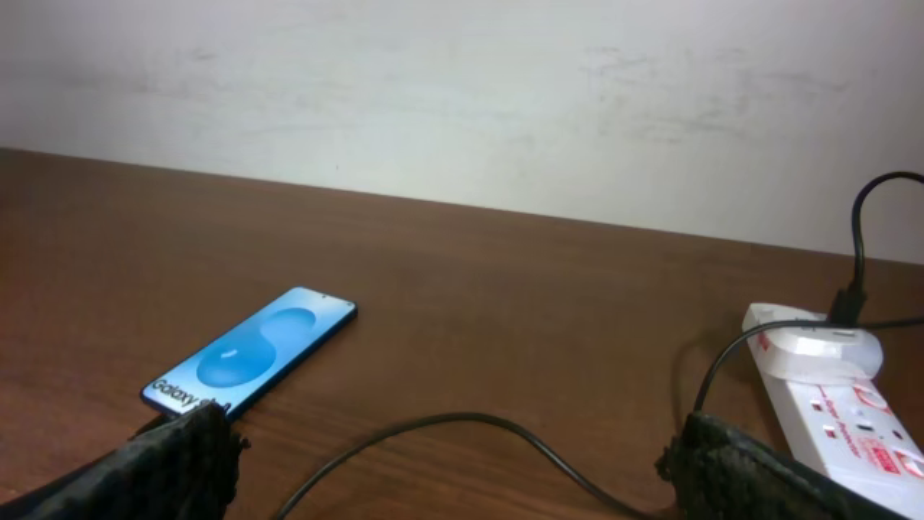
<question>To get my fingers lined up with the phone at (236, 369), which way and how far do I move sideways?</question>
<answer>For the phone at (236, 369): 0.163 metres left.</answer>
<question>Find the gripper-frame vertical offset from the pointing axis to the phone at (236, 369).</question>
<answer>The gripper should go 0.144 metres down.</answer>
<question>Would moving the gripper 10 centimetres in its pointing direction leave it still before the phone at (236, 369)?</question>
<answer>yes</answer>
